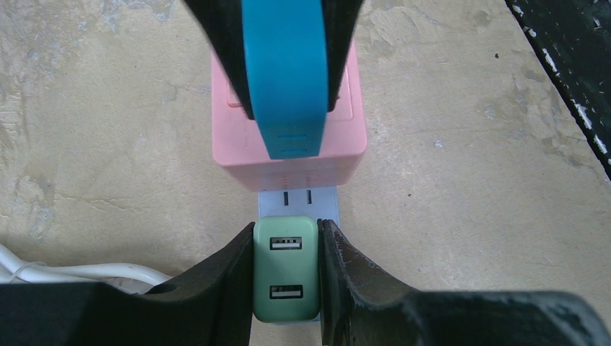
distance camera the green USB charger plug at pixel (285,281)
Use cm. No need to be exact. 12 cm
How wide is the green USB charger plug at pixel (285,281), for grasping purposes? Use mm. 24 mm
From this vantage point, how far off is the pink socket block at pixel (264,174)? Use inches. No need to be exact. 5 in
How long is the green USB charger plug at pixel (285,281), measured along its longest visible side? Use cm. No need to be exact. 4 cm
